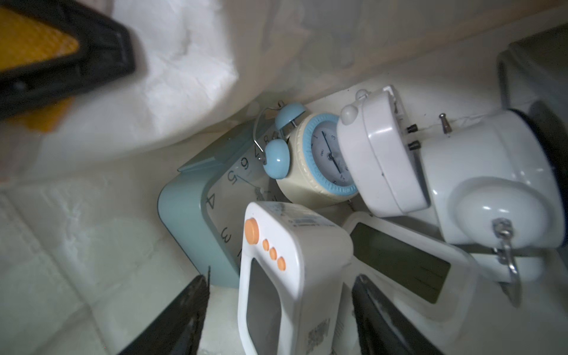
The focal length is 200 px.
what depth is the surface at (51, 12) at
6.8 centimeters
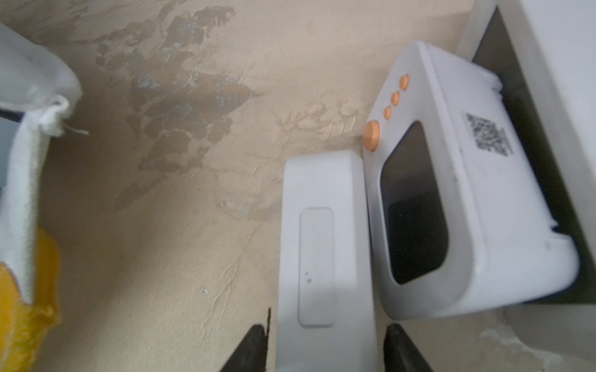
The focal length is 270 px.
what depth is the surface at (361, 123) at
16.9 centimeters
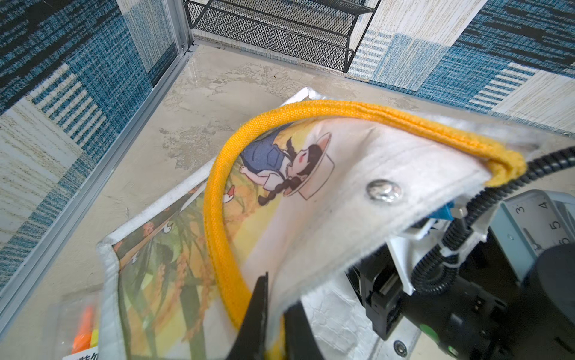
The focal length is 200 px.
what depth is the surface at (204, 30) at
41.0 centimeters
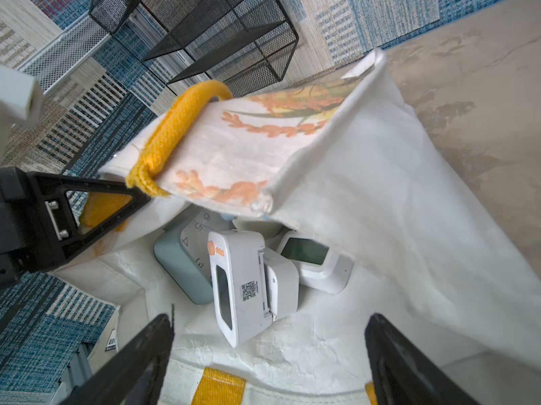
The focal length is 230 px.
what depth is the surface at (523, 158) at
21.5 centimeters
